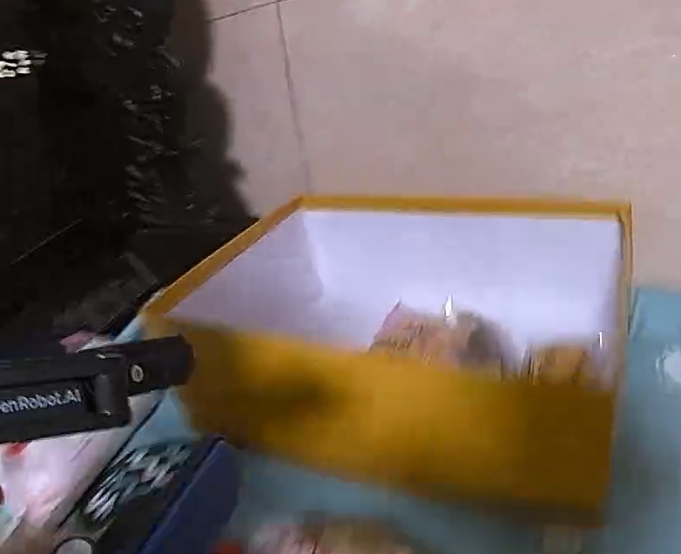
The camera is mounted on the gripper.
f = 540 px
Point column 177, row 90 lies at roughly 50.0cm from the camera.
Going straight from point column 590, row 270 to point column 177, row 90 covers 42.9cm.
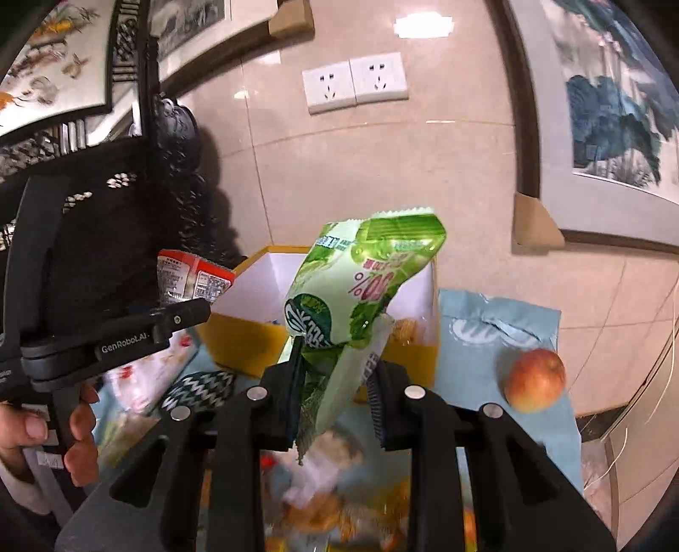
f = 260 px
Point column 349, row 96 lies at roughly 35.5cm from the camera.
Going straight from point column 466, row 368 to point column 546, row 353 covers 12.4cm.
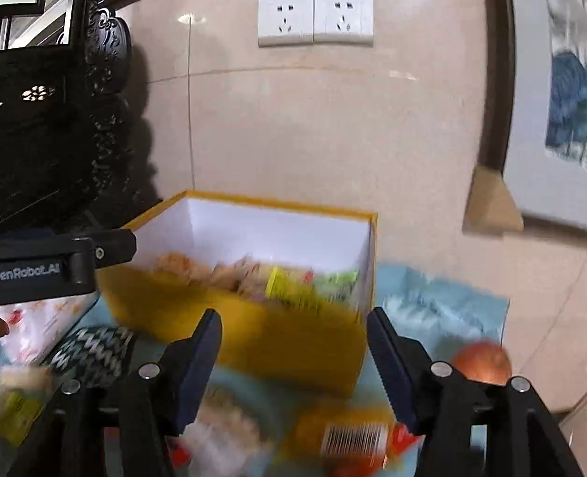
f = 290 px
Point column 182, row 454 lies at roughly 19.1cm from the camera.
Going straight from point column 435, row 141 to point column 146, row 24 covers 55.5cm.
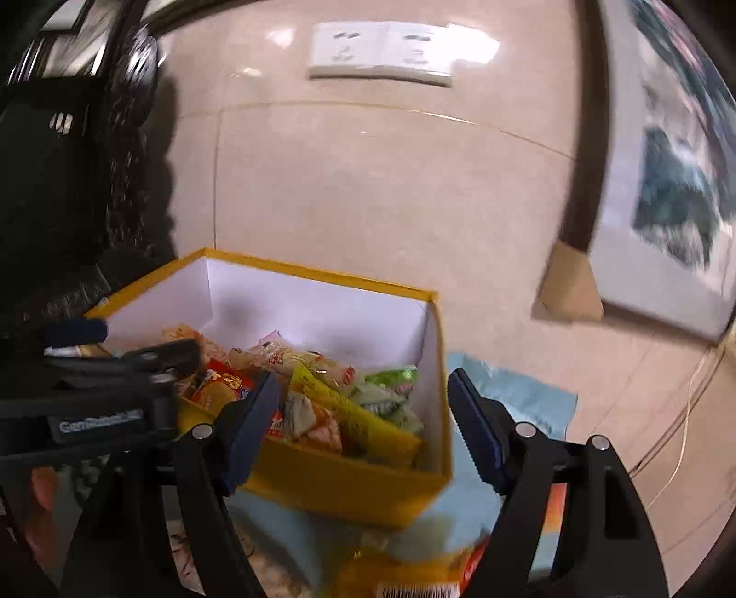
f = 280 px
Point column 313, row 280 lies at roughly 33.9cm from the camera.
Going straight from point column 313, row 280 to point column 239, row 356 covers 13.0cm.
